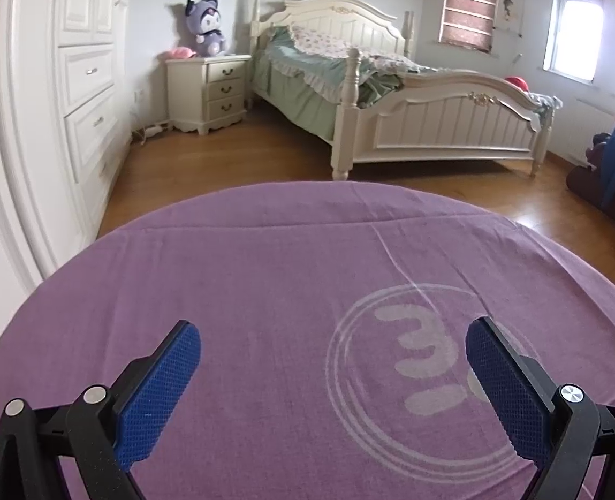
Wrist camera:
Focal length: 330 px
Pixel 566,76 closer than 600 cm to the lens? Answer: yes
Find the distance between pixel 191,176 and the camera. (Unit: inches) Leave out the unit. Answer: 68.5
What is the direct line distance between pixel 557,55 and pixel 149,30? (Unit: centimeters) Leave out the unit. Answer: 402.8
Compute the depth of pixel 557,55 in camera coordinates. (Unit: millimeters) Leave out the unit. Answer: 2376
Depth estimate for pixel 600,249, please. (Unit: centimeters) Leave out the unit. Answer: 133.6
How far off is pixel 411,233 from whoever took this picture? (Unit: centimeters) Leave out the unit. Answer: 30.0
